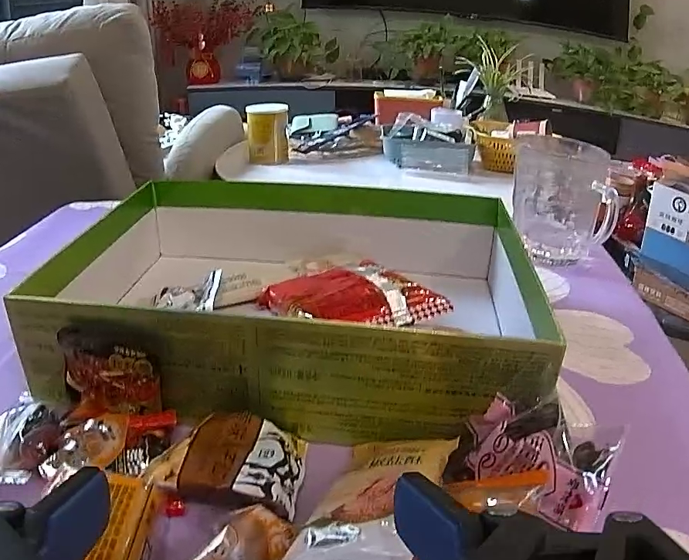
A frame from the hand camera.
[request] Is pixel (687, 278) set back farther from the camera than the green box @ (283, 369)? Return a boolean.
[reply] true
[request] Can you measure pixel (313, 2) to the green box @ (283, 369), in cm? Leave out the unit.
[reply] 254.8
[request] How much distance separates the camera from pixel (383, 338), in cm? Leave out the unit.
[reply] 24.2
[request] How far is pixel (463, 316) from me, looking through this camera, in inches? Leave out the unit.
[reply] 15.4
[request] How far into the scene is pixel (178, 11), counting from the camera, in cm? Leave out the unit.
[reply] 235.8
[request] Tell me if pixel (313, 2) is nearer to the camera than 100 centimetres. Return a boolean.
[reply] false
